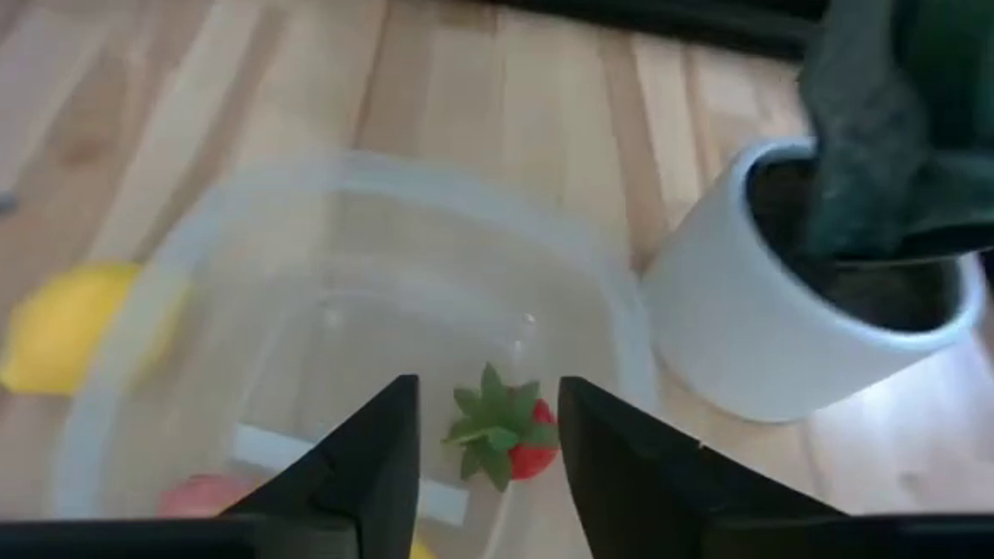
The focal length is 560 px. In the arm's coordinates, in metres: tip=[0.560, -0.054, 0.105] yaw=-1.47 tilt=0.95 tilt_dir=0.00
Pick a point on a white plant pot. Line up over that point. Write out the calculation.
White plant pot: pixel (773, 355)
Going straight down, the gripper lands at: (440, 516)
Error right in the picture ≈ 0.115 m
Error up in the picture ≈ 0.050 m
Picture right, in the arm's axes = (cos(yaw), sin(yaw)) = (cos(-1.47), sin(-1.47)) = (0.101, -0.995)
Picture up, in the arm's axes = (-sin(yaw), cos(yaw)) = (0.995, 0.101)
Move = error right · picture right + error up · picture up = 0.115 · (0.101, -0.995) + 0.050 · (0.995, 0.101) = (0.061, -0.109) m
Goal = tip + move = (0.560, -0.054) + (0.061, -0.109) = (0.621, -0.163) m
Distance to move = √(0.061² + (-0.109)²) = 0.125 m
Lined up already (within 0.02 m)? 0.125 ≥ 0.02, so no
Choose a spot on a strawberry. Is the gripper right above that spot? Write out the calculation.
Strawberry: pixel (505, 433)
Going straight down, the gripper lands at: (440, 516)
Error right in the picture ≈ 0.017 m
Error up in the picture ≈ 0.018 m
Picture right, in the arm's axes = (cos(yaw), sin(yaw)) = (cos(-1.47), sin(-1.47)) = (0.101, -0.995)
Picture up, in the arm's axes = (-sin(yaw), cos(yaw)) = (0.995, 0.101)
Move = error right · picture right + error up · picture up = 0.017 · (0.101, -0.995) + 0.018 · (0.995, 0.101) = (0.020, -0.015) m
Goal = tip + move = (0.560, -0.054) + (0.020, -0.015) = (0.580, -0.069) m
Distance to move = √(0.020² + (-0.015)²) = 0.025 m
Lined up (within 0.02 m)? 0.025 ≥ 0.02, so no
